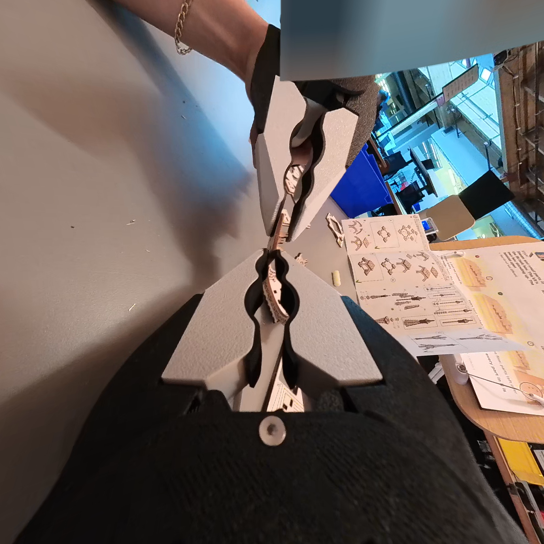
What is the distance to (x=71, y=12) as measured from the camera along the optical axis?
175 mm

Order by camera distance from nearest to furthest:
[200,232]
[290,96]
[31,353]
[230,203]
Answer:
[31,353]
[290,96]
[200,232]
[230,203]

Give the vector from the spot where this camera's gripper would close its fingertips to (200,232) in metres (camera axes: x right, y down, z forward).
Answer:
(-0.060, -0.019, 0.038)

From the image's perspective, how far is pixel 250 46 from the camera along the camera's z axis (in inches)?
7.91

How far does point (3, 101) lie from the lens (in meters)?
0.121

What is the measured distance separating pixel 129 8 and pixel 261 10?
2.232 ft

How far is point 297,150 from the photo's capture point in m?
0.211

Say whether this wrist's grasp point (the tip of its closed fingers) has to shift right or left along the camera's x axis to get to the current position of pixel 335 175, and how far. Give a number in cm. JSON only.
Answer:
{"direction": "right", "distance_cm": 4.5}

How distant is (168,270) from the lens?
15.6cm

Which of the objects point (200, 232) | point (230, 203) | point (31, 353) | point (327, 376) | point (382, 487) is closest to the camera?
point (382, 487)

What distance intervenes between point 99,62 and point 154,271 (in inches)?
6.88

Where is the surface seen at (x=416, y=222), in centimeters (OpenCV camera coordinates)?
(30.9, -10.6, 48.8)

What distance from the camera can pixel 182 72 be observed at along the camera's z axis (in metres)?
0.259

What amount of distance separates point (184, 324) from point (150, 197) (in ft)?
0.418

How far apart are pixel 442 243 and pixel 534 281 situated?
149mm

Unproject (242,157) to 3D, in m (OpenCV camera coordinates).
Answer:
(-0.038, -0.147, 0.292)

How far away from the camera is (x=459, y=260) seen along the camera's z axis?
0.444m

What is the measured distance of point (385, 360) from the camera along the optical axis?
69mm

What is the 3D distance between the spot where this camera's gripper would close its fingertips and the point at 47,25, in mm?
218

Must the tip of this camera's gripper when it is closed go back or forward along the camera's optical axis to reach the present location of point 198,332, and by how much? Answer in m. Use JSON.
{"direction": "back", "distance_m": 0.075}

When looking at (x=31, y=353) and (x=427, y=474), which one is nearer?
(x=427, y=474)

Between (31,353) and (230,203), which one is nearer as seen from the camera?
(31,353)

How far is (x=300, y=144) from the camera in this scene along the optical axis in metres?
0.208

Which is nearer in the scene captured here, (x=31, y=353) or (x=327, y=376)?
(x=327, y=376)

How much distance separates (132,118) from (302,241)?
0.754 feet

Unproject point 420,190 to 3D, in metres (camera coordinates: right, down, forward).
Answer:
(2.685, -1.469, 4.131)

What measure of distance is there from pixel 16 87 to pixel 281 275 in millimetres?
182
